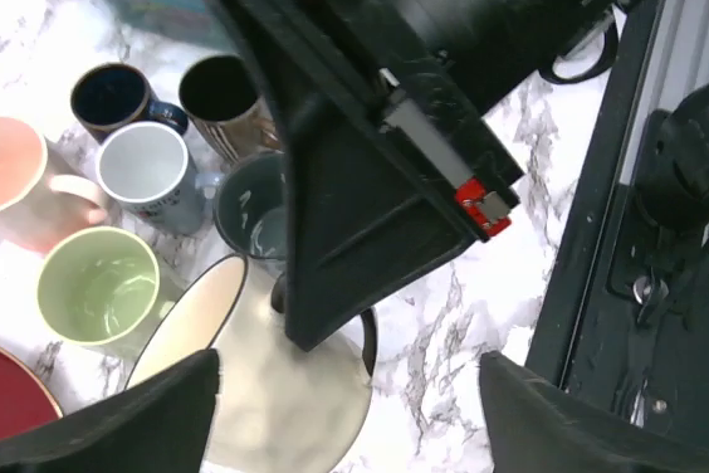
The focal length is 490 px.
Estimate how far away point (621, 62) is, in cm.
50.4
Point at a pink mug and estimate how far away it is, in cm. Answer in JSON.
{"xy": [4, 162], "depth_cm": 40.2}
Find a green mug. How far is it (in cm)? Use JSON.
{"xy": [104, 288], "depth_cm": 40.5}
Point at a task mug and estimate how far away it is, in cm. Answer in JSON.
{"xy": [146, 171], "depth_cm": 39.2}
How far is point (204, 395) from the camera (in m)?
0.137
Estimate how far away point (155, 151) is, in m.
0.387
